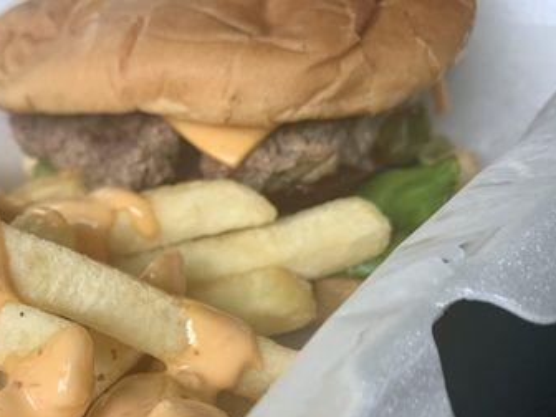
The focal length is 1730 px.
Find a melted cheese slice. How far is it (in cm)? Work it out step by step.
Position in the image: (220, 139)
Edge pixels: (167, 123), (257, 144)
Span in the image = √((257 - 167)² + (144 - 123)²) = 92 px
Physical span ≈ 2.0 cm
Distance from the camera = focal length × physical span / span in the image = 1730 × 2.0 / 92 = 37.6 cm
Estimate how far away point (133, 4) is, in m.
0.39
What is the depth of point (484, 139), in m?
0.44
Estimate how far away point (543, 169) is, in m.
0.31
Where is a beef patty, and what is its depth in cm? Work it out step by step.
Position in the image: (181, 161)
Edge pixels: (22, 148), (422, 141)
Span in the image = √((422 - 22)² + (148 - 141)²) = 400 px
Physical span ≈ 9.1 cm
Distance from the camera = focal length × physical span / span in the image = 1730 × 9.1 / 400 = 39.4 cm
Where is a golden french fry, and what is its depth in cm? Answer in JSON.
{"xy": [68, 285], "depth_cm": 31.4}
